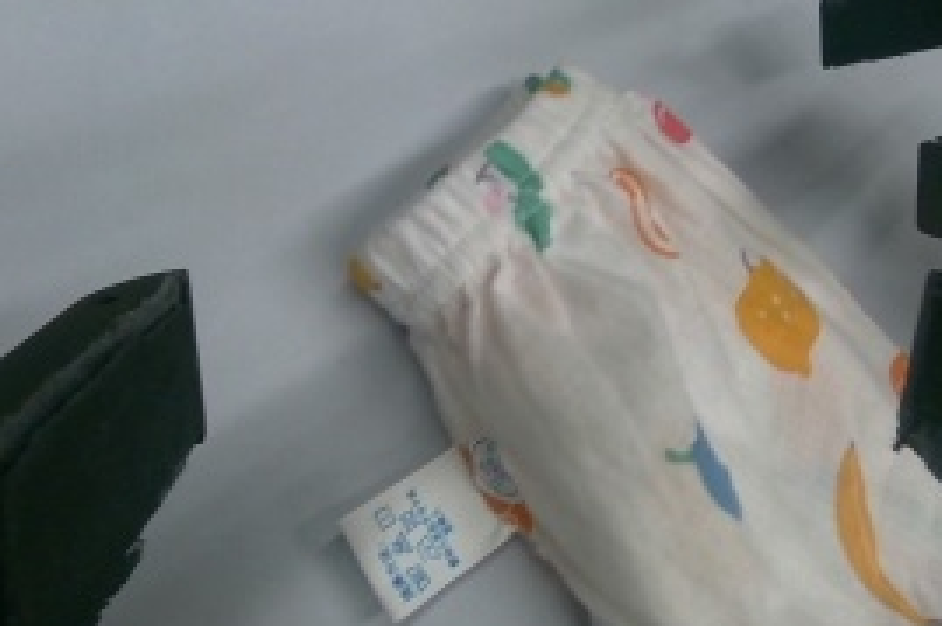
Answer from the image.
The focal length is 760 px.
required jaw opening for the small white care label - 2.7cm.
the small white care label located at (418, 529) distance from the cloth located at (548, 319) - 4.7cm.
